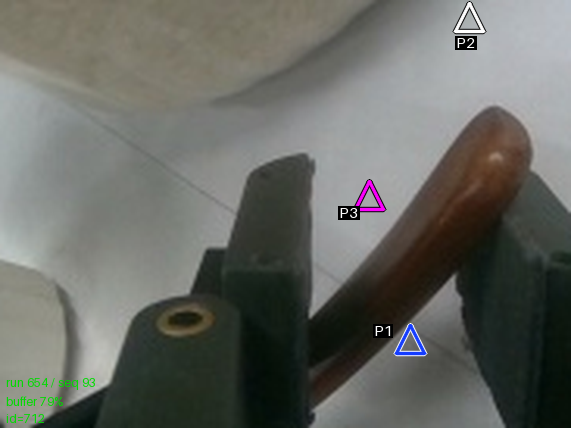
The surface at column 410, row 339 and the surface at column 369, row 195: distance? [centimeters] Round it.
3
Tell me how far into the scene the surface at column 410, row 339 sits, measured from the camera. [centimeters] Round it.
12
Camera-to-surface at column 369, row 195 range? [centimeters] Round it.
14
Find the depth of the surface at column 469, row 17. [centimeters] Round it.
13
